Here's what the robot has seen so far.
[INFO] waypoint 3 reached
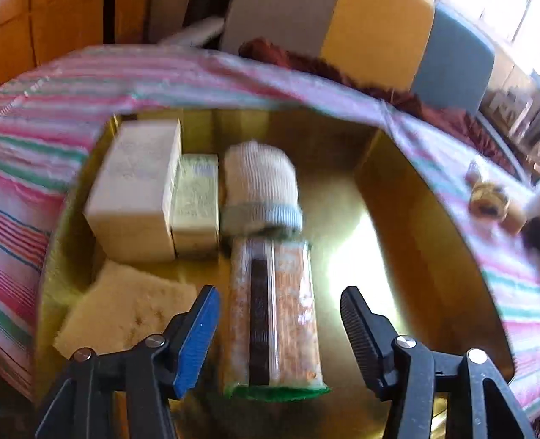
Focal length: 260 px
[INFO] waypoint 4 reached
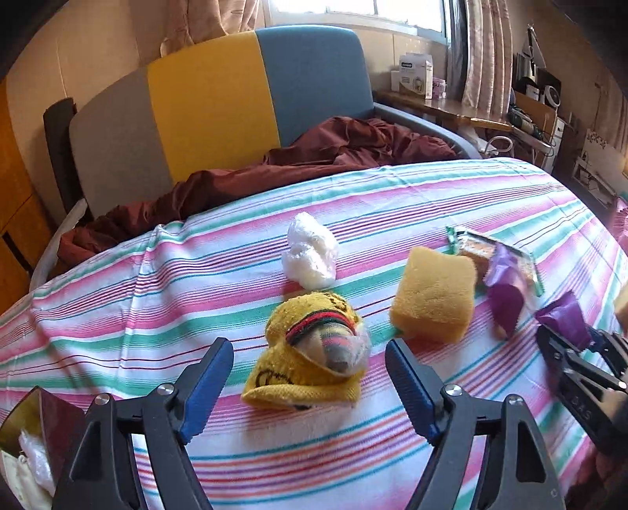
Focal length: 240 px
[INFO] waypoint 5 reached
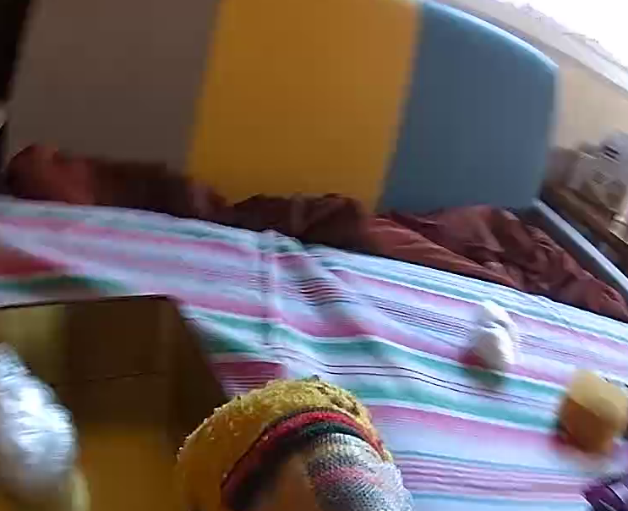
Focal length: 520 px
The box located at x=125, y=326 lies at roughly 252 mm from the camera.
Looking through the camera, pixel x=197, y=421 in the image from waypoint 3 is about 110 mm away.
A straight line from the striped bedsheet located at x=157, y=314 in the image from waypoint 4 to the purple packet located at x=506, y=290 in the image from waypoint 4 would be 289 mm long.
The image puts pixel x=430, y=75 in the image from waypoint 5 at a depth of 1007 mm.
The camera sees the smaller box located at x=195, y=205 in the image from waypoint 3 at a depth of 164 mm.
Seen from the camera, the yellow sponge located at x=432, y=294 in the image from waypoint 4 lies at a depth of 137 mm.
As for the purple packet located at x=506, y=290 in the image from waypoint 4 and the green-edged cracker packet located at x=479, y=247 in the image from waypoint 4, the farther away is the green-edged cracker packet.
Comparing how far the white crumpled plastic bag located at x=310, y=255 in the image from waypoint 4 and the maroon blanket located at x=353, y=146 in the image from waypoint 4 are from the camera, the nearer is the white crumpled plastic bag.
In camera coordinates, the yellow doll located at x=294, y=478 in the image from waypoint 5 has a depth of 80 mm.
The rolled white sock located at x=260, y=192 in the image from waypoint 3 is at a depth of 172 mm.
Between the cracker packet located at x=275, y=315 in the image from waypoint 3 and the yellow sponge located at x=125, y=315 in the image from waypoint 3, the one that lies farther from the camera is the cracker packet.
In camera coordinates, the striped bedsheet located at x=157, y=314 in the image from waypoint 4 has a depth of 185 mm.
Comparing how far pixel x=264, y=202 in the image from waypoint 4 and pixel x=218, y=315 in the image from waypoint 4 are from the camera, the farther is pixel x=264, y=202 in the image from waypoint 4.
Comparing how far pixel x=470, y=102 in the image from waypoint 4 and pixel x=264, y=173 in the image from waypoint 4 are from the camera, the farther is pixel x=470, y=102 in the image from waypoint 4.
